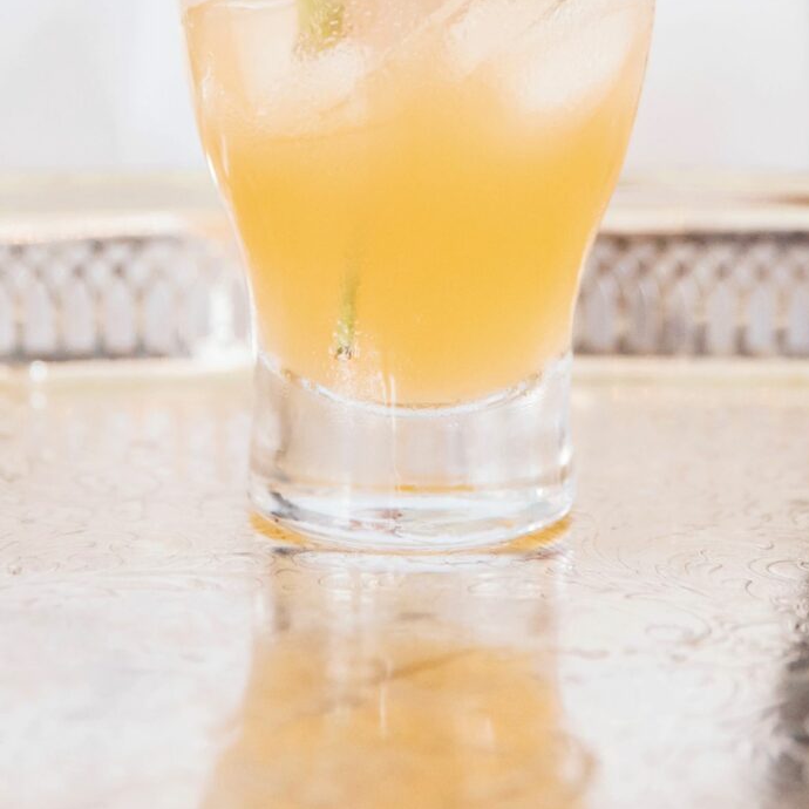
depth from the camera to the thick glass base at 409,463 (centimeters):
44.7
